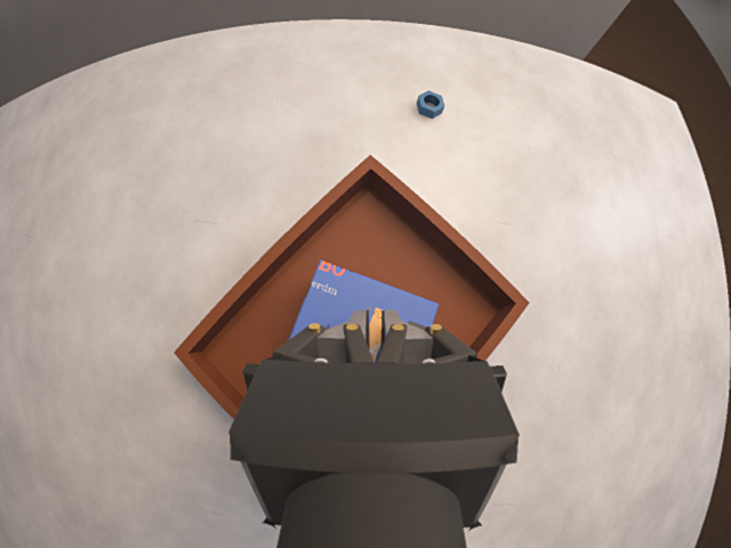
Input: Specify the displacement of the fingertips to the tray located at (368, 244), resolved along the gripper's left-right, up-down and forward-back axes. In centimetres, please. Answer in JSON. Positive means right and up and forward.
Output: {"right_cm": -0.5, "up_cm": 1.9, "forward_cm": 7.4}
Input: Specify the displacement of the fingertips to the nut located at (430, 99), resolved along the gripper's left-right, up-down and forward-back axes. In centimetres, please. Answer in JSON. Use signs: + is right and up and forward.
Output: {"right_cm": 4.3, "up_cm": 12.2, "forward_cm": 14.1}
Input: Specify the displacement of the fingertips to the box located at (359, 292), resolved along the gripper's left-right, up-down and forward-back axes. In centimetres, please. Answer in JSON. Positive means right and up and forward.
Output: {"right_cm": -0.8, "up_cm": 1.2, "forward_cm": 1.7}
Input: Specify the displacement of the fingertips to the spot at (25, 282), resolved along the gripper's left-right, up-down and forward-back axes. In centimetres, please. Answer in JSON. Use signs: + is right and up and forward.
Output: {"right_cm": -32.2, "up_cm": 0.2, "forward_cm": 3.6}
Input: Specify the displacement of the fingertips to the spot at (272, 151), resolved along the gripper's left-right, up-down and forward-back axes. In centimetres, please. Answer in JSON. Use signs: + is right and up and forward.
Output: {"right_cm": -7.6, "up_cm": 8.1, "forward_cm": 10.9}
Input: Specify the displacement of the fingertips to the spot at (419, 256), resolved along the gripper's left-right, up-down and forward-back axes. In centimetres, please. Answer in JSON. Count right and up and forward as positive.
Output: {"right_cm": 2.9, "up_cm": 1.2, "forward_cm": 7.3}
